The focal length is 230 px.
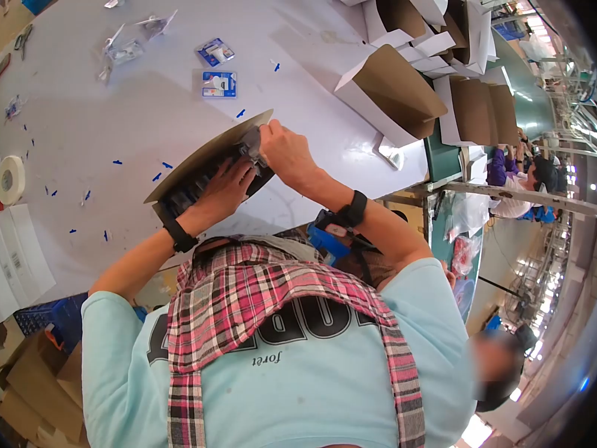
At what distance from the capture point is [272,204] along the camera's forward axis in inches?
24.18

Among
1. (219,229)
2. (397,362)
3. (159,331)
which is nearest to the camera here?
(397,362)

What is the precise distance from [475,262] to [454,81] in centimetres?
106.3

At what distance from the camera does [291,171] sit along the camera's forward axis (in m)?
0.344

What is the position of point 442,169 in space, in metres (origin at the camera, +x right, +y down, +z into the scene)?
(0.629, -0.226, 0.834)

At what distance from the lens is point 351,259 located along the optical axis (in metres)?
0.819

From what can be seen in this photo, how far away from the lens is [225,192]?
0.399m

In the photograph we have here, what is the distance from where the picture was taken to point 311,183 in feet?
1.148

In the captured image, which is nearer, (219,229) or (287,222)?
(219,229)

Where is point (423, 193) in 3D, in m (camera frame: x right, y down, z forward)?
(0.520, -0.121, 0.845)

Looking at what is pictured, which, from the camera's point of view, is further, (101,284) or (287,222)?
(287,222)

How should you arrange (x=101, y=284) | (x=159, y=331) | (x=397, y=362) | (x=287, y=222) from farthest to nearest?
(x=287, y=222), (x=101, y=284), (x=159, y=331), (x=397, y=362)

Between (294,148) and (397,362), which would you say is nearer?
(397,362)

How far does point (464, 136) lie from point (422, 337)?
904 millimetres

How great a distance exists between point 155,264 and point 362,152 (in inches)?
24.96

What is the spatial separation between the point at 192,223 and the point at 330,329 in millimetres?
281

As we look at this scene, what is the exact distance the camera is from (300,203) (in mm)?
628

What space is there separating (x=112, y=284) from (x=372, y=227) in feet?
1.368

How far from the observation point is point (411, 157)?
2.455 ft

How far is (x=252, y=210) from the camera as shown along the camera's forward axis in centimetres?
60.1

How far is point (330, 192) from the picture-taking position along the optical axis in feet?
1.152

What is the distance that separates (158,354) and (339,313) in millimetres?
175

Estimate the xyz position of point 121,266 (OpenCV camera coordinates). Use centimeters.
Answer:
(-27.0, 6.9, 27.5)
